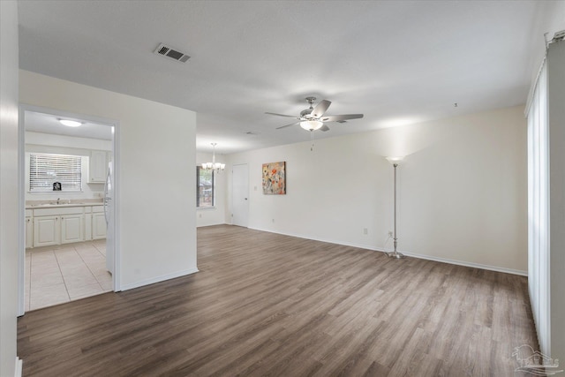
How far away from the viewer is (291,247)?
525 centimetres

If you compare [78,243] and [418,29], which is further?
[78,243]

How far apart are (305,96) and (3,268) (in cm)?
305

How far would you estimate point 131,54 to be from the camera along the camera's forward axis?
2.19 meters

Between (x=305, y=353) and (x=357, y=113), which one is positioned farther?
(x=357, y=113)

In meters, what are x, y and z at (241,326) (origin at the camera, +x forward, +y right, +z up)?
(2.28, -0.39, -1.32)

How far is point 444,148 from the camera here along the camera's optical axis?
4160 mm

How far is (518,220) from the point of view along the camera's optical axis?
3.52m

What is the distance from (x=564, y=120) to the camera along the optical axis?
5.01 ft

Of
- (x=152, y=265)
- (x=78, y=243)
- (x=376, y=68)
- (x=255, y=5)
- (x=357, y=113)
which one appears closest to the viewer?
(x=255, y=5)

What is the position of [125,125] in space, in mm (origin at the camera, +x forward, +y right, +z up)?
(3107, -2053, 821)

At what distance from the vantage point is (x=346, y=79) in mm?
2695

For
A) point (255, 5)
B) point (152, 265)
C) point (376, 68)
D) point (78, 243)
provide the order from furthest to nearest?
point (78, 243), point (152, 265), point (376, 68), point (255, 5)

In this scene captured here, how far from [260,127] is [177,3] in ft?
10.4

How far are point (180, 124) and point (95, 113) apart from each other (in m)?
1.03

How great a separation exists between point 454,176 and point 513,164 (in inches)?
29.1

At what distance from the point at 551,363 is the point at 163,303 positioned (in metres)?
3.38

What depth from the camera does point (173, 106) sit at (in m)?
3.53

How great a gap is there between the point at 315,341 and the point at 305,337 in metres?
0.10

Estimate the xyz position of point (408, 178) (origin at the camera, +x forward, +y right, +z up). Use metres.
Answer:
(4.57, 2.43, 0.19)

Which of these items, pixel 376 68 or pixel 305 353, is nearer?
pixel 305 353

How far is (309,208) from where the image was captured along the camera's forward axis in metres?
6.19

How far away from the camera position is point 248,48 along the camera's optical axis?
2096 millimetres
